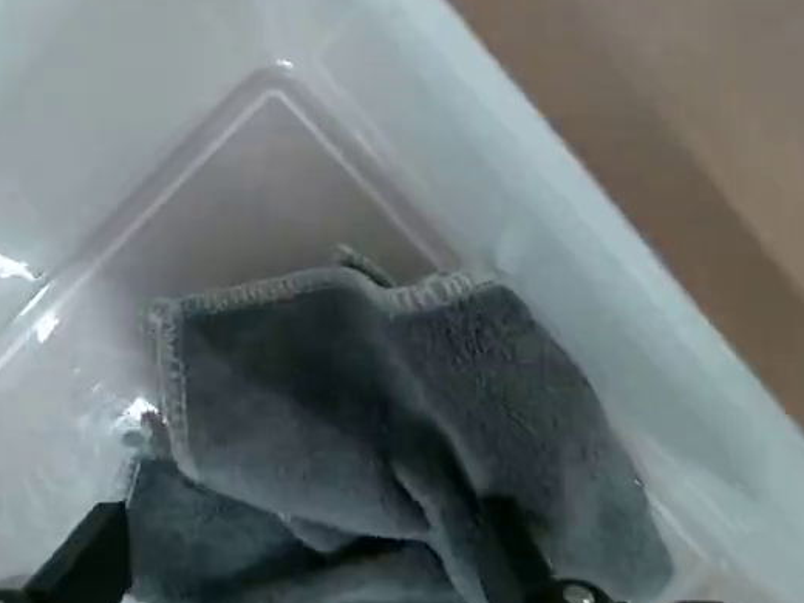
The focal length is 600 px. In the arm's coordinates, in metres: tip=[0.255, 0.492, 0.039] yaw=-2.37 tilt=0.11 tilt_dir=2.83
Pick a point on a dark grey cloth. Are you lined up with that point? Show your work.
Dark grey cloth: pixel (379, 453)
Going straight down, the gripper lands at: (309, 502)
Gap right in the image ≈ 0.018 m
Gap up in the image ≈ 0.014 m
Image right, in the arm's axes = (cos(yaw), sin(yaw)) = (cos(-2.37), sin(-2.37)) = (-0.717, -0.697)
Image up, in the arm's axes = (-sin(yaw), cos(yaw)) = (0.697, -0.717)
Move = gap right × image right + gap up × image up = 0.018 × (-0.717, -0.697) + 0.014 × (0.697, -0.717) = (-0.003, -0.023) m
Goal = tip + move = (0.255, 0.492) + (-0.003, -0.023) = (0.252, 0.469) m
Length of the move = √((-0.003)² + (-0.023)²) = 0.023 m
Lined up (within 0.02 m)? 0.023 ≥ 0.02, so no
